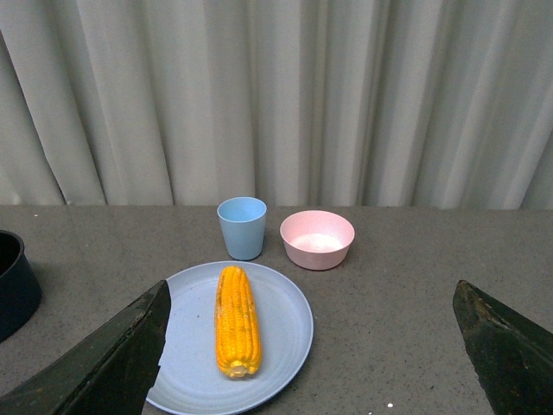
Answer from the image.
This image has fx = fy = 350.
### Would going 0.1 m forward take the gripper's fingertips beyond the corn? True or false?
False.

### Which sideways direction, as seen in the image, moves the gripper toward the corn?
left

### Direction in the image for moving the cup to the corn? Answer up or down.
down

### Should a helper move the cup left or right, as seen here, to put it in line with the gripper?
right

